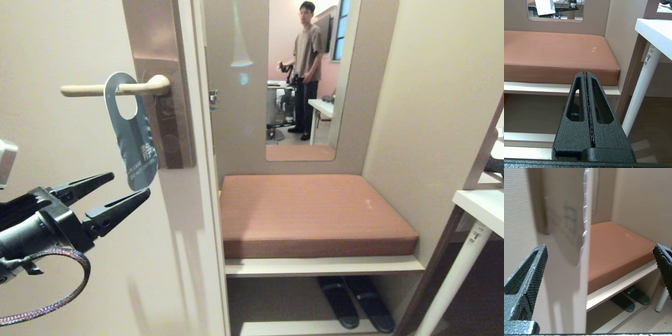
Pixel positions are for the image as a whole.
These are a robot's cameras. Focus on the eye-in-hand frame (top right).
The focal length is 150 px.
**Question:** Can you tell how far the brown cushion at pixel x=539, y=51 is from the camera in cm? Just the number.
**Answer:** 67.2

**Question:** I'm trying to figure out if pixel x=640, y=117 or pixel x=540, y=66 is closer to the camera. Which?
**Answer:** pixel x=540, y=66

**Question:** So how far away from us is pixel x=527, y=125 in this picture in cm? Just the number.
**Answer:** 84.1

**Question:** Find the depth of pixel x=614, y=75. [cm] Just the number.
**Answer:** 64.0

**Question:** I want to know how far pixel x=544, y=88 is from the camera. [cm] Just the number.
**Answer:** 60.6

